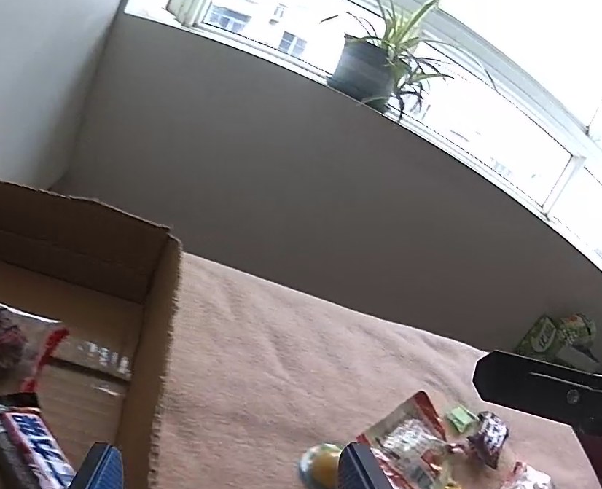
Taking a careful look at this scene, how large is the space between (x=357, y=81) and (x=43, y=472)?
2.678 feet

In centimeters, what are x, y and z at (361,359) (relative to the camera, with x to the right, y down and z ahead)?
(5.4, 9.9, 38.2)

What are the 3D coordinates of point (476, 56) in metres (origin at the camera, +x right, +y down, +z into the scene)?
(0.640, -0.694, 1.436)

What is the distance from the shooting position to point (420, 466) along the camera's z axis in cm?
28.6

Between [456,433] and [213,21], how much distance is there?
1403 mm

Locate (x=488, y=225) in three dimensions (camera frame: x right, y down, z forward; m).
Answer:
(0.392, -0.053, 0.884)

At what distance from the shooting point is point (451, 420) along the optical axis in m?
0.361

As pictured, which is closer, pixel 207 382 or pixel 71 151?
pixel 207 382

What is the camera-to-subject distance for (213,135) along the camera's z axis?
753 mm

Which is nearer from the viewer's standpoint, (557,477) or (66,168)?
(557,477)

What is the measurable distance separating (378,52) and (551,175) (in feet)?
4.283

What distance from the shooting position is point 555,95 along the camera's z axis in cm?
155.9

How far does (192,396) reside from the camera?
0.257m

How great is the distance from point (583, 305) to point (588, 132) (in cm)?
101.8

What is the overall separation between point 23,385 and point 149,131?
0.614 m

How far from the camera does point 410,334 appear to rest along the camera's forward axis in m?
0.468

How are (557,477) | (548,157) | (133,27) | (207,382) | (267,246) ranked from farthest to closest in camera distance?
(548,157) → (267,246) → (133,27) → (557,477) → (207,382)

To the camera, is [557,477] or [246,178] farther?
[246,178]

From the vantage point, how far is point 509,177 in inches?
66.73

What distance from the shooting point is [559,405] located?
4.94 inches

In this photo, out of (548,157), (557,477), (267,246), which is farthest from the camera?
(548,157)

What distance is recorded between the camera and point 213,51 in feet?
2.276

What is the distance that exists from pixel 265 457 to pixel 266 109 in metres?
0.615
